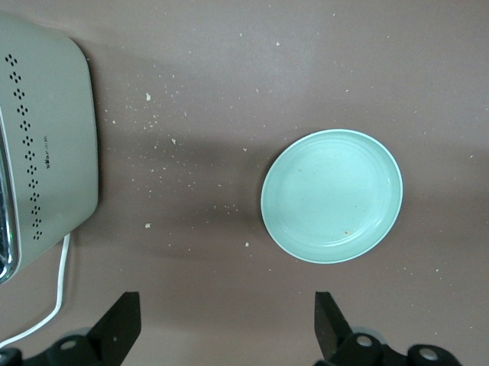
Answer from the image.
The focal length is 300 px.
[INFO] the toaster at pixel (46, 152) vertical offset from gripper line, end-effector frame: up by 8.5 centimetres
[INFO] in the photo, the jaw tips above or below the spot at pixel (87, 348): above
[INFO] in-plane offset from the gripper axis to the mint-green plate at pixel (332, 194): right by 13.4 centimetres, then up by 2.7 centimetres
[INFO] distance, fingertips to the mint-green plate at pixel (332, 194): 30.2 centimetres
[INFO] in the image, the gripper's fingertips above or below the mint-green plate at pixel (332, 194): below
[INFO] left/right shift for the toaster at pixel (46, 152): left by 18.4 centimetres
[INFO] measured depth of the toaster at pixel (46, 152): 28.4 centimetres
